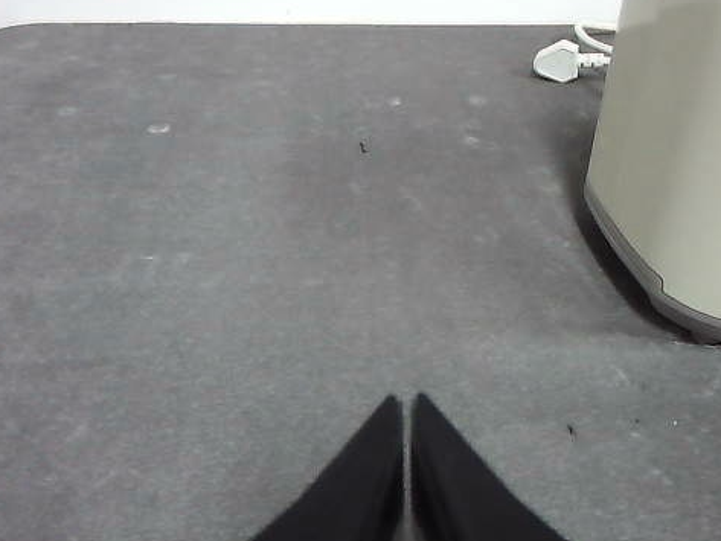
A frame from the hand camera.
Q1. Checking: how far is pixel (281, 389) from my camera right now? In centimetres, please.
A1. 29.4

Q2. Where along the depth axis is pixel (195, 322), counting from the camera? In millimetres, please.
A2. 329

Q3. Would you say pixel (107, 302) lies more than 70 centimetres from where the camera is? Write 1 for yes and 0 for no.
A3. 0

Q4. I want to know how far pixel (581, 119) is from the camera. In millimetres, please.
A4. 518

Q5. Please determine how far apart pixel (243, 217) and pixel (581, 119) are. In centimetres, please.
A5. 27.6

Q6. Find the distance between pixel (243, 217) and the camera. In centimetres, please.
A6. 40.5

